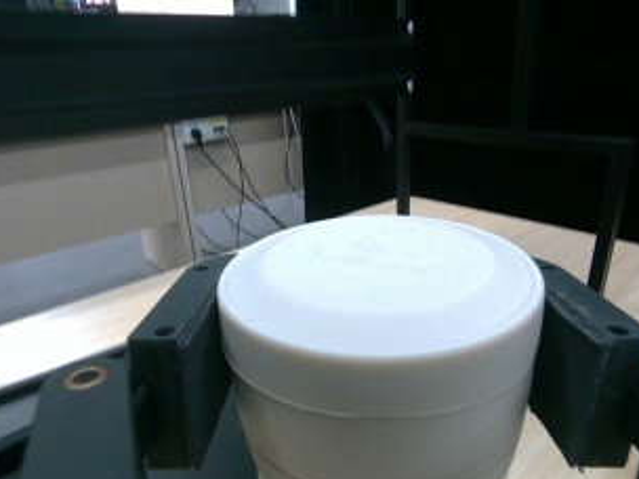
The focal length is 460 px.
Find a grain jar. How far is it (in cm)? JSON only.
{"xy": [379, 347], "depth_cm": 6.4}
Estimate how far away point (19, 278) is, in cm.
188.4
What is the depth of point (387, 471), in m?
0.070
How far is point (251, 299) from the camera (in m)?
0.078
